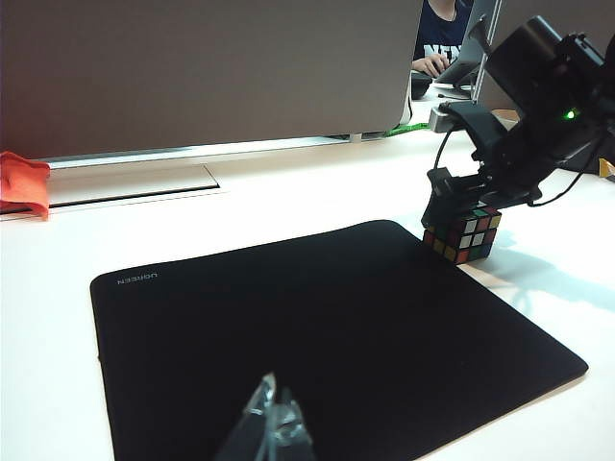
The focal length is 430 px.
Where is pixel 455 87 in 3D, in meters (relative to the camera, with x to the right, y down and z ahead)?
(0.455, -0.467, 1.423)

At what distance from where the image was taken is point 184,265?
0.451m

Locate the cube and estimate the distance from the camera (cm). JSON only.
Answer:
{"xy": [463, 233], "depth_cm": 47.6}

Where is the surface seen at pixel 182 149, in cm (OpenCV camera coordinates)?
(-22.9, -14.1, 75.0)

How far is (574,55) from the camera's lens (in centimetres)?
35.9

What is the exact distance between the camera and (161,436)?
284 millimetres

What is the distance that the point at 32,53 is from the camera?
0.564 metres

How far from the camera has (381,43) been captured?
2.587 ft

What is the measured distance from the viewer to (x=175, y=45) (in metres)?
0.637

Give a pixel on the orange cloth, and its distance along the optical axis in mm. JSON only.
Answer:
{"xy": [21, 183], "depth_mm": 543}

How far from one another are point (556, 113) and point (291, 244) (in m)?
0.292

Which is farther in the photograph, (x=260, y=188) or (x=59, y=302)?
(x=260, y=188)

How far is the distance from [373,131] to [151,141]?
42.3cm

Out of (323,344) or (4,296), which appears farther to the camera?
(4,296)

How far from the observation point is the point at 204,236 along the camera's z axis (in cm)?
51.1

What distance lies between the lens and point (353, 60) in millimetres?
779

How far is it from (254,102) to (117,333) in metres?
0.483

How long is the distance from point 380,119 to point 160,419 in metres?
0.712

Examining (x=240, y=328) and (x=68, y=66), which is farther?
(x=68, y=66)
